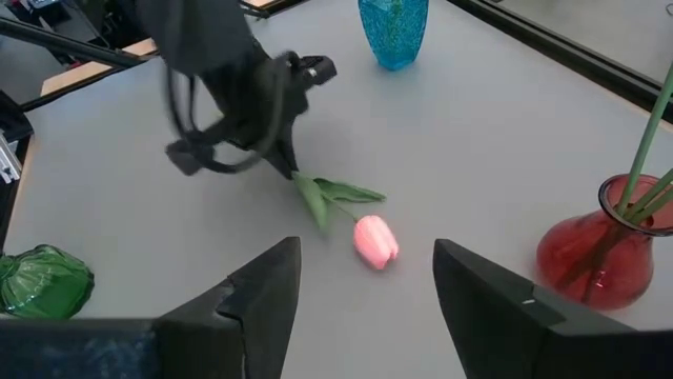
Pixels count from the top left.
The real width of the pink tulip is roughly 0.045 metres.
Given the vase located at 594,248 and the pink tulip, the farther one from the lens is the pink tulip.
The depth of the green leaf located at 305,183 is 0.368 metres.
